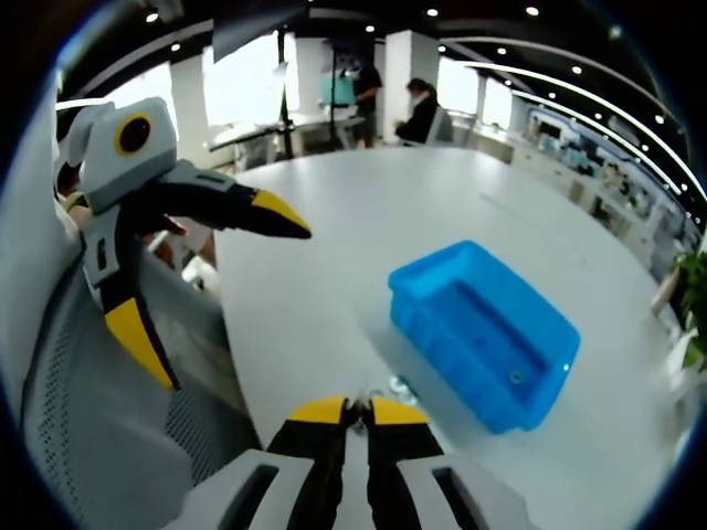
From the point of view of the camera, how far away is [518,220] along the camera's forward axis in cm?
40.7

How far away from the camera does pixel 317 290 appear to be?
25.4 centimetres

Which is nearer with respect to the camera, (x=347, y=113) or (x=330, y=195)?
(x=330, y=195)

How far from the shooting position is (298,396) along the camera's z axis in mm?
170

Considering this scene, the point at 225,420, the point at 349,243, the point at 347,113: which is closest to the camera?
the point at 225,420

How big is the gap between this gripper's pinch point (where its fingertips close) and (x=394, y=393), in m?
0.06

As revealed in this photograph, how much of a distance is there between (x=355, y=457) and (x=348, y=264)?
0.698 feet

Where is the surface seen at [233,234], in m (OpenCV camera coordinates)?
(-0.200, -0.079, 0.341)

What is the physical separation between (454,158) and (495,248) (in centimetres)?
61.4

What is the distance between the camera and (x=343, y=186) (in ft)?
1.56

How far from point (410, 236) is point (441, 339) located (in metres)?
0.20

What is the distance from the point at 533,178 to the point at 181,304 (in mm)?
1190

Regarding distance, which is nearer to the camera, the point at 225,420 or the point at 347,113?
the point at 225,420

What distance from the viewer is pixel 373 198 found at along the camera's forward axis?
430 mm

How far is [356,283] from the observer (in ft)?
0.87

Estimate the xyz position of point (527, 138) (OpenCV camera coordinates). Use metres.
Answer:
(3.523, -2.978, 3.159)

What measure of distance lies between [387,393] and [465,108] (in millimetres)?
5471

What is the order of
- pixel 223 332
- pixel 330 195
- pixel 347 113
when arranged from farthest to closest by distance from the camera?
1. pixel 347 113
2. pixel 330 195
3. pixel 223 332

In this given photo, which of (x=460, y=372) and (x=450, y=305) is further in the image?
(x=450, y=305)

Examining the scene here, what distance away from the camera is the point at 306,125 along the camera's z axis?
5.559 ft

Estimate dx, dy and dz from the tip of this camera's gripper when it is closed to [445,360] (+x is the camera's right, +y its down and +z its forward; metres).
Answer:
(0.066, -0.001, 0.043)

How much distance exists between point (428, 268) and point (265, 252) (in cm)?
21.4

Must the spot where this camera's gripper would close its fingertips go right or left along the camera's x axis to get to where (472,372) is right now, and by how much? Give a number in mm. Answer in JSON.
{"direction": "right", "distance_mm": 78}

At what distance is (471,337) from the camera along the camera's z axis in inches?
8.20

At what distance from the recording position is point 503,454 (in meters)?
0.12

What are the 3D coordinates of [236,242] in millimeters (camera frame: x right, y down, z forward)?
(-183, -63, 325)

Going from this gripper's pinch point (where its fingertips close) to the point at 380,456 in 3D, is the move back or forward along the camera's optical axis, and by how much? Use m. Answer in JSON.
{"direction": "back", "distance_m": 0.069}
